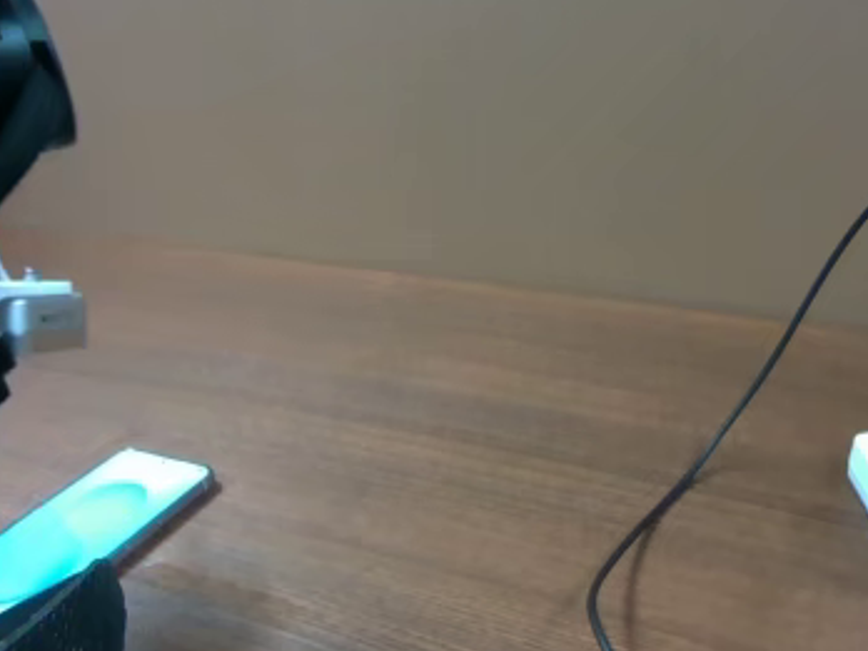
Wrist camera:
<question>Compared with the jaws, is the phone at pixel (113, 507) on the left or the right?
A: left
B: right</question>
<answer>A: left</answer>
<question>How much approach distance remains between the fingertips and the phone at pixel (113, 507)?
A: 20.8 inches
B: 10.2 inches</question>
<answer>B: 10.2 inches</answer>
